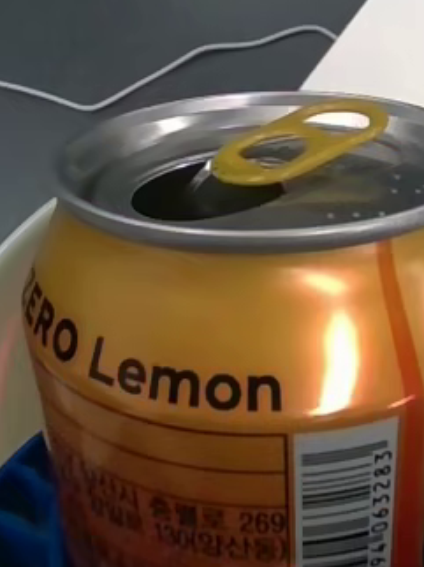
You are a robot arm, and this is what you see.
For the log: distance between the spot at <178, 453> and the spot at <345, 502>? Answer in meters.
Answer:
0.021 m
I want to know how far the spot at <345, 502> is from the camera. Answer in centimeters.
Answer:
8.5 cm
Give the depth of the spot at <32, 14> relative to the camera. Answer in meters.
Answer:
1.332 m
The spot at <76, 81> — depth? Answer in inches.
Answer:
51.4 in
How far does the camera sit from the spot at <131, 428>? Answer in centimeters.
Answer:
8.5 cm
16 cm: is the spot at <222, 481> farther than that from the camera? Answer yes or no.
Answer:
no
